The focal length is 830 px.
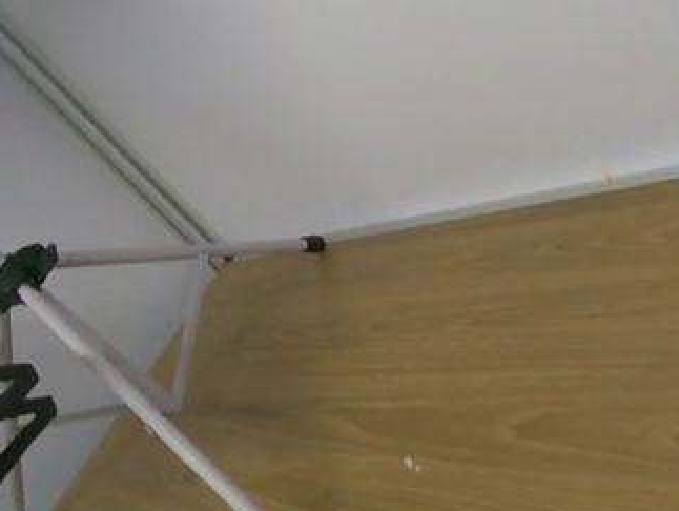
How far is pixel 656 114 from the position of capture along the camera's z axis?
60.8cm

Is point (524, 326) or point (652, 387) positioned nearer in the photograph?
point (652, 387)

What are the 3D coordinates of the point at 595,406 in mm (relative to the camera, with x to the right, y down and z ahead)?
(158, 93, 492)

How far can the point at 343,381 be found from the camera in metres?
0.688

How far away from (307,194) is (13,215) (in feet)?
1.057

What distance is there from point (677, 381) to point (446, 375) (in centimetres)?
18.5

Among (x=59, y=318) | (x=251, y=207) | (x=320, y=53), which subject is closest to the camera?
(x=59, y=318)

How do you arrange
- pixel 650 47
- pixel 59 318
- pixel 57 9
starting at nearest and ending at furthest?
pixel 650 47 < pixel 59 318 < pixel 57 9

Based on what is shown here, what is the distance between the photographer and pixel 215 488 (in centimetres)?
56.1

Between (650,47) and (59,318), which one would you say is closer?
(650,47)

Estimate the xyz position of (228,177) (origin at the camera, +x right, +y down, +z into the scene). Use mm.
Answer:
(-124, -86, 949)

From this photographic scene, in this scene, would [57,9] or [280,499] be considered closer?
[280,499]

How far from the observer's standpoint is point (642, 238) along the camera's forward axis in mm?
575

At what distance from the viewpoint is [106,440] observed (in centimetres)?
89.0

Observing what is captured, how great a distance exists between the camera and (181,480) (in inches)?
29.01

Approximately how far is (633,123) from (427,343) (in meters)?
0.233

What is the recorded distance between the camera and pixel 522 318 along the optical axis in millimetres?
597

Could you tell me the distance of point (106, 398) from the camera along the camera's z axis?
37.85 inches

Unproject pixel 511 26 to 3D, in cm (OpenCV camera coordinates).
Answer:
(12.9, -17.0, 61.4)

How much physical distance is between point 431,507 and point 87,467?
484 millimetres

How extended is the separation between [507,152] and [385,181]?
0.147 meters

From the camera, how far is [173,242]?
1054 millimetres

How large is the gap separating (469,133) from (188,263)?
0.477 metres
